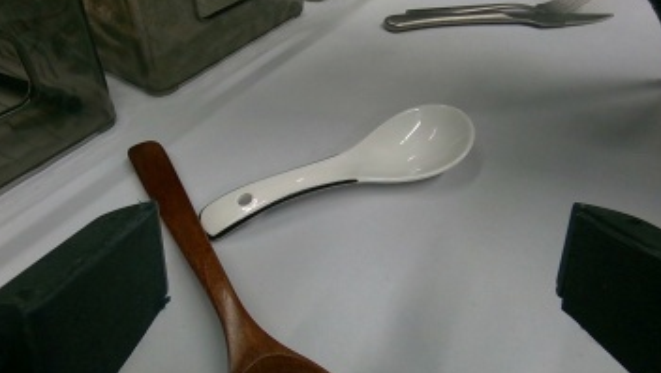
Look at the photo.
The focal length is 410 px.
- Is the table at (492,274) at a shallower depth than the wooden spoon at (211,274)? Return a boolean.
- false
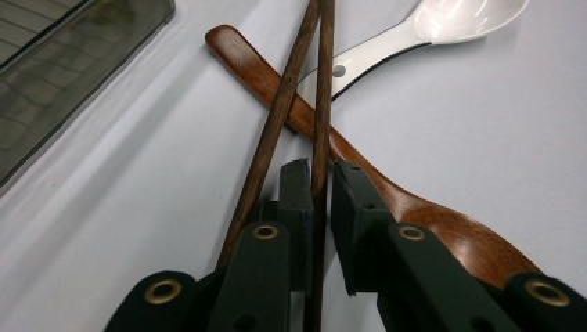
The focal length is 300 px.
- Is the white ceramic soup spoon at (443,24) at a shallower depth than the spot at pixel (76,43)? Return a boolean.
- false
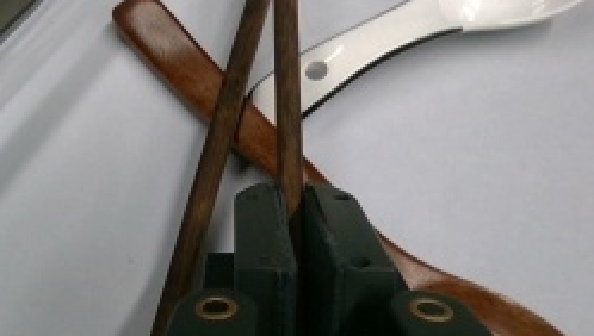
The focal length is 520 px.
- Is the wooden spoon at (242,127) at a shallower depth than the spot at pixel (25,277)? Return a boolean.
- false
